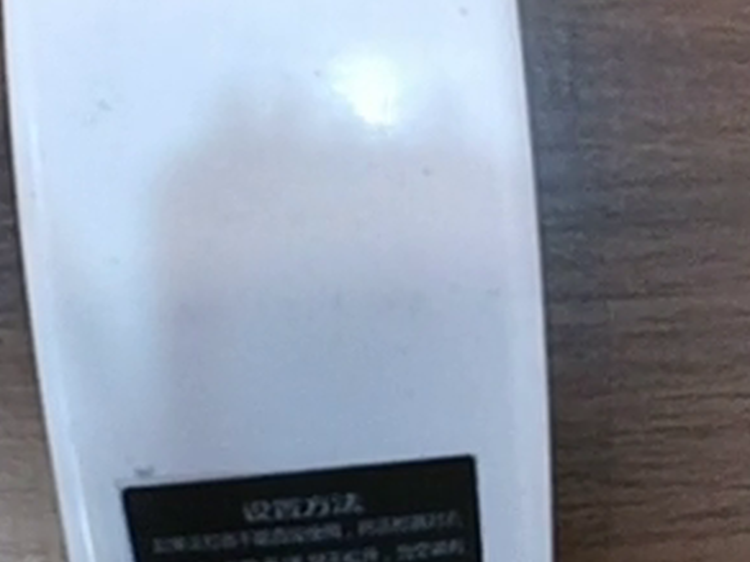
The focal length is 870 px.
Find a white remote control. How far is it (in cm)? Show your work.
Location: (276, 363)
Endpoints: (45, 416), (544, 370)
Apparent size = √((544 - 45)² + (416 - 370)²) = 501 px
Real size ≈ 5.1 cm
Depth = focal length · real size / apparent size = 870 · 5.1 / 501 = 8.9 cm
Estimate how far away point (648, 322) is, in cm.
10.1
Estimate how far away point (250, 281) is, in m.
0.084
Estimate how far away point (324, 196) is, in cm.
8.3
